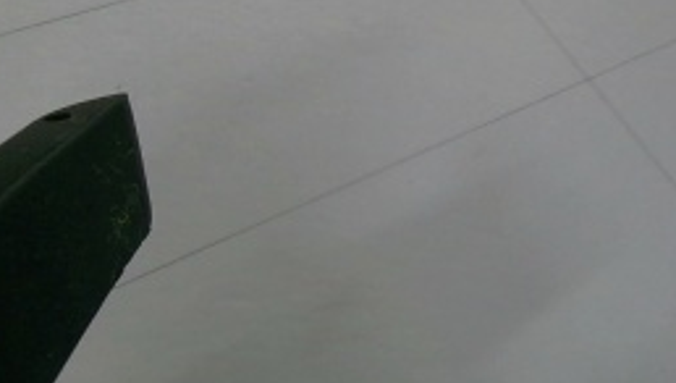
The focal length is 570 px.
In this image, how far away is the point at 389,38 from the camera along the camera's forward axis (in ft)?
0.632

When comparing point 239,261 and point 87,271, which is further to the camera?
point 239,261

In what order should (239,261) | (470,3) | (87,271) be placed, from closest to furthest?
(87,271), (239,261), (470,3)

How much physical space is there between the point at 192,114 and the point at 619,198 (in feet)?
0.440

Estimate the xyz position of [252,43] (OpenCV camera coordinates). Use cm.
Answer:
(-2.8, -4.9, 18.8)

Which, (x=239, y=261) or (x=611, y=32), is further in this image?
(x=611, y=32)

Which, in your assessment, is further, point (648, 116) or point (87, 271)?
point (648, 116)

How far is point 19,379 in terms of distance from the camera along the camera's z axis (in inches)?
2.66

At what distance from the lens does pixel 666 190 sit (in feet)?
0.565

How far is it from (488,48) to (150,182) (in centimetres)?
11.9

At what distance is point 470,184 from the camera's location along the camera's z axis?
0.170m

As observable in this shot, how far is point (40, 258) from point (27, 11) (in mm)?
150

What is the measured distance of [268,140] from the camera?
17.3 centimetres

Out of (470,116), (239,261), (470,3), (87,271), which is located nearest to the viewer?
(87,271)

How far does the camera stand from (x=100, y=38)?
18.5 centimetres

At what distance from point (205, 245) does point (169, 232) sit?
11 mm

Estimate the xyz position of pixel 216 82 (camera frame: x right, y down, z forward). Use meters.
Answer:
(-0.038, -0.034, 0.180)

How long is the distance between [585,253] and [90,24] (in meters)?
0.170

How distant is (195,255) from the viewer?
15.6cm

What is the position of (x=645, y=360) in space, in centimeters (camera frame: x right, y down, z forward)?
(8.4, 4.6, 14.9)

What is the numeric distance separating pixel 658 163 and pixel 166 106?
157 mm

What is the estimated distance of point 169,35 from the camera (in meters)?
0.187

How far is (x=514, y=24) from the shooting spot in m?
0.199
